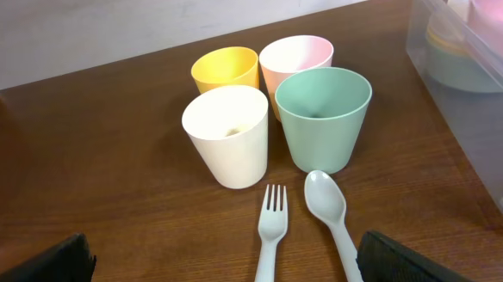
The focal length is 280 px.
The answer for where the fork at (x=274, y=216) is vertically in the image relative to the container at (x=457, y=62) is down.
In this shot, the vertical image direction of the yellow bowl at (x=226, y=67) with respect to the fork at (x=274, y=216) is up.
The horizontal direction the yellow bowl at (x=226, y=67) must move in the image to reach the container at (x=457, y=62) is right.
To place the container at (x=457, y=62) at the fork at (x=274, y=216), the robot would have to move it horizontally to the left in the image.
